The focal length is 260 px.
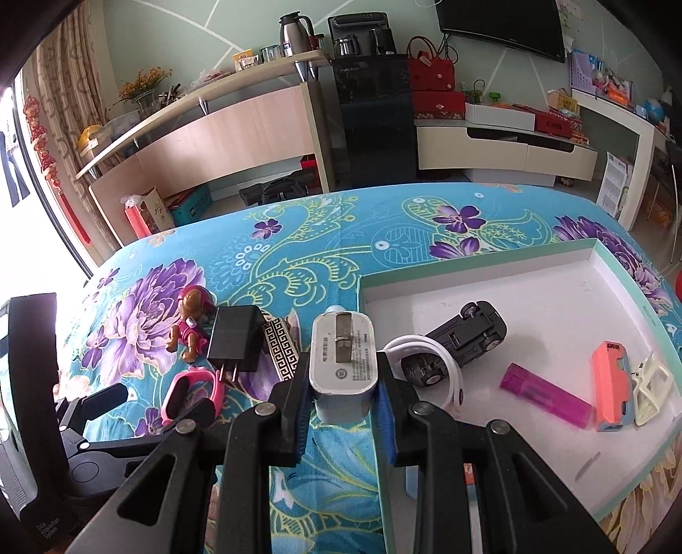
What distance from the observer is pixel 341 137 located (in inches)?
49.98

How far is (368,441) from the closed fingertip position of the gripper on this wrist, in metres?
0.065

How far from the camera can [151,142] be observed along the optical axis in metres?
1.173

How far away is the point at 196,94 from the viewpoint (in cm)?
62.7

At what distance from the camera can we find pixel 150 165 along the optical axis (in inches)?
46.98

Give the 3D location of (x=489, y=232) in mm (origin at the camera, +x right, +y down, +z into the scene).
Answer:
(175, -71, 263)

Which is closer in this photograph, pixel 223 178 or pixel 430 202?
pixel 430 202

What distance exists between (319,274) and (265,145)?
1283 millimetres

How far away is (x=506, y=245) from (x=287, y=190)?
0.965 metres

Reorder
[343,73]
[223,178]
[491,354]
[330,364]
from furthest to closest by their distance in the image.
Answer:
[223,178] → [343,73] → [491,354] → [330,364]

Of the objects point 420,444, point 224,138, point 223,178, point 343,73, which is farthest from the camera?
point 223,178

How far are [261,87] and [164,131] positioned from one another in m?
0.738

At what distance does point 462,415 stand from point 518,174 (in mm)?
1562

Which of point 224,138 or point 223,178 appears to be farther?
point 223,178

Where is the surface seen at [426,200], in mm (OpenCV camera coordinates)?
(114, -123, 318)

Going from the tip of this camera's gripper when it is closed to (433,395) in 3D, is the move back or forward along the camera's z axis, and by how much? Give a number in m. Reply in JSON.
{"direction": "forward", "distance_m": 0.029}

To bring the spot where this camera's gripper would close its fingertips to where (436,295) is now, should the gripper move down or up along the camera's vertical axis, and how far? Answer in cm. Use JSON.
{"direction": "up", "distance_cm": 3.4}

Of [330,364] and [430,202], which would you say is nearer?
[330,364]

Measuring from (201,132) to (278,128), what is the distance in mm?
459

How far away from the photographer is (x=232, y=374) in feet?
0.630

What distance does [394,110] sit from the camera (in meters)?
0.926

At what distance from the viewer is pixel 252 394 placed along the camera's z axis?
0.611 ft

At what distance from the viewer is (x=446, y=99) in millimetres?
997

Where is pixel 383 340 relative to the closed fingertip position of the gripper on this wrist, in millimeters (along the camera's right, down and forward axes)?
(33, 0, 69)

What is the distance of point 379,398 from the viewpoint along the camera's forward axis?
0.094 m

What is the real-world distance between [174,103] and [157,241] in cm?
70.5

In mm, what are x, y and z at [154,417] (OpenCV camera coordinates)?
(-167, 112, 171)
